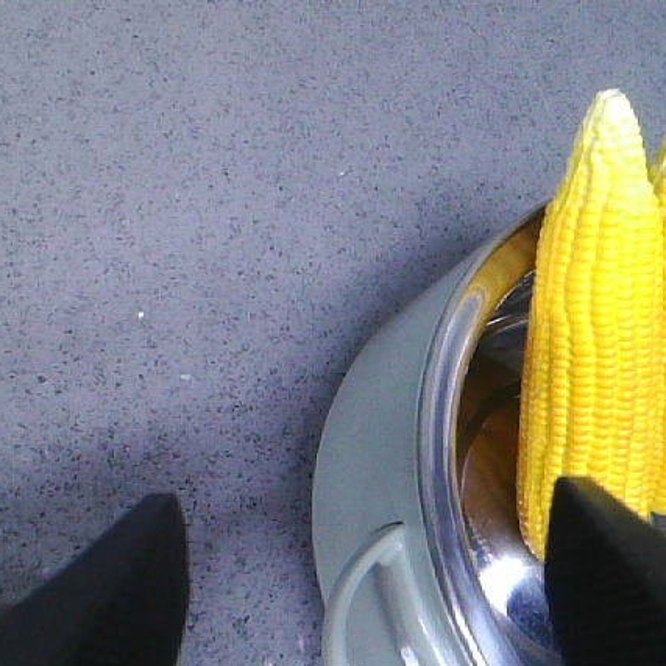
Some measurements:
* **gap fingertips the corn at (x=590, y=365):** 17.1 cm.
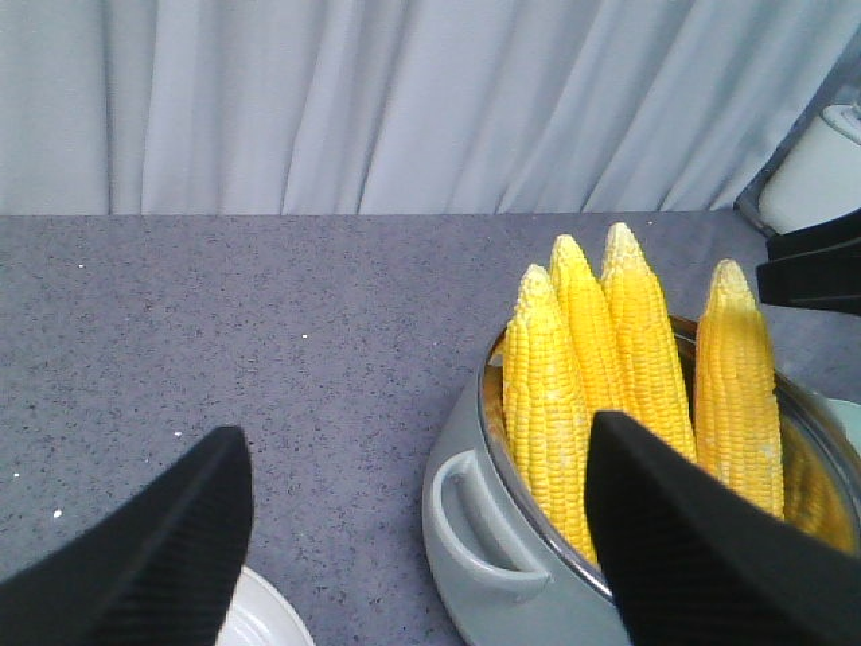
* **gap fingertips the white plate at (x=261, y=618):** 28.8 cm.
